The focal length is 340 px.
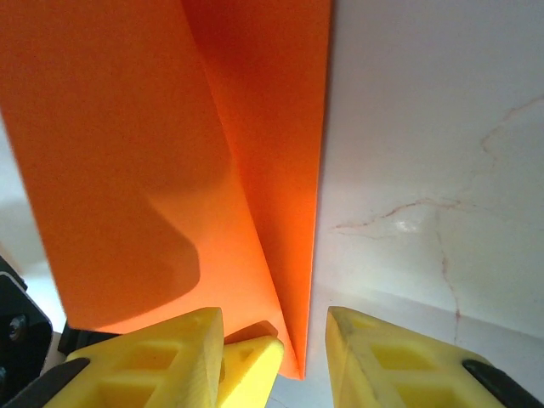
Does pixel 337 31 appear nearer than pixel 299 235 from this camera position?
Yes

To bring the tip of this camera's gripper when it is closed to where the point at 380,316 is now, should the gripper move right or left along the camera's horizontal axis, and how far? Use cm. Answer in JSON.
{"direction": "right", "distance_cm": 3.8}

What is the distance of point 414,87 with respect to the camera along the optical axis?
0.257ft

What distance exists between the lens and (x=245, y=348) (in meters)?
0.137

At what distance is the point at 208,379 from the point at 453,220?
71 mm

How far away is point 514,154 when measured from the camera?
0.069 meters

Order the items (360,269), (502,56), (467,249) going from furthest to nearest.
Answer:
(360,269), (467,249), (502,56)

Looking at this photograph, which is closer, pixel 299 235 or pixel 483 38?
pixel 483 38

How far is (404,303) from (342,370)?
0.044m

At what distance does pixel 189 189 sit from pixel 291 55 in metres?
0.052

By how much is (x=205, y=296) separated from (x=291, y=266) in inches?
1.46

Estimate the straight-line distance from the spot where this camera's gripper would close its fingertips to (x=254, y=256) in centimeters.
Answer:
4.2

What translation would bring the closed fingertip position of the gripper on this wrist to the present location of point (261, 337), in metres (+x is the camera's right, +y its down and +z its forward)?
(-0.005, 0.023, 0.047)

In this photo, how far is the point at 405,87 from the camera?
0.261ft

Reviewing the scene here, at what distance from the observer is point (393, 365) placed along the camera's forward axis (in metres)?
0.073

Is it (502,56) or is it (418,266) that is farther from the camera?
(418,266)

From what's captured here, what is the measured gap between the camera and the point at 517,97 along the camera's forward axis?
6.5 cm

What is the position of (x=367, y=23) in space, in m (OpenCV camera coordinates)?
(0.023, -0.044, 0.080)

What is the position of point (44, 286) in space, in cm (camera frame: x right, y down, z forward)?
(-42.2, 15.3, 61.8)

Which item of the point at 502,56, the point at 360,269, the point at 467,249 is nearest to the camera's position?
the point at 502,56

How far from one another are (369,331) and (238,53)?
0.090 m

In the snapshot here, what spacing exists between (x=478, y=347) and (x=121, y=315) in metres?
0.107

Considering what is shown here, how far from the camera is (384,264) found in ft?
0.352

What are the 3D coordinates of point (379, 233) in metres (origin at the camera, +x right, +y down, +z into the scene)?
(0.034, 0.009, 0.104)

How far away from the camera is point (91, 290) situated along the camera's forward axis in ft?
0.322

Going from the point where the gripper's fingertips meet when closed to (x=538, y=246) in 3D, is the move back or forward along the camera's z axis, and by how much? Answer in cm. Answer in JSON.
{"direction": "back", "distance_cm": 2.1}

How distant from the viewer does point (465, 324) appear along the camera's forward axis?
0.094 meters
